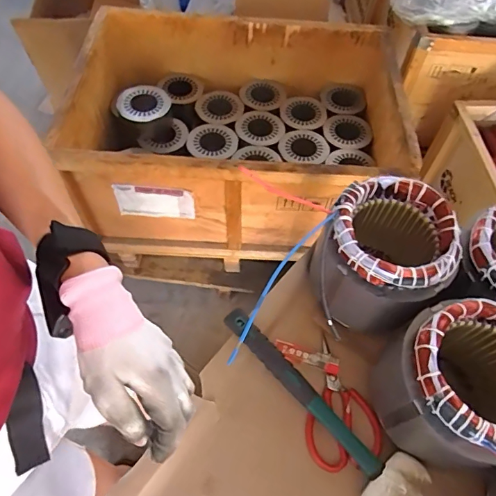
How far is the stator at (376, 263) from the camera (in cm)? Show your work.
Edges: (384, 175), (384, 330)
Actual size ≈ 19.4 cm
Apparent size = 330 - 175 = 155 px
Focal length ≈ 420 px
Depth = focal length * actual size / apparent size = 420 * 19.4 / 155 = 52.6 cm
